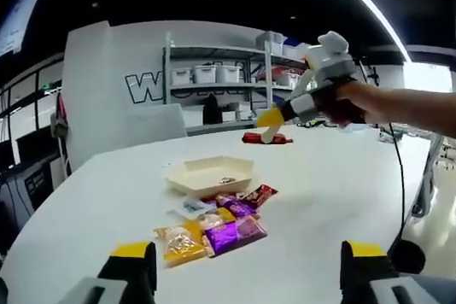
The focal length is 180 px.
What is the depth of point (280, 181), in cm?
42.0
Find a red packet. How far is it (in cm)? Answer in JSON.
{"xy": [253, 138], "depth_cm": 29.4}
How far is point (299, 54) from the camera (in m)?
3.377
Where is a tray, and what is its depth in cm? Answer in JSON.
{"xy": [209, 172], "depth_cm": 47.3}
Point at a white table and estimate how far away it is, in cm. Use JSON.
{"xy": [311, 207], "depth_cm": 30.4}
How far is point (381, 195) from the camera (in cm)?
30.6
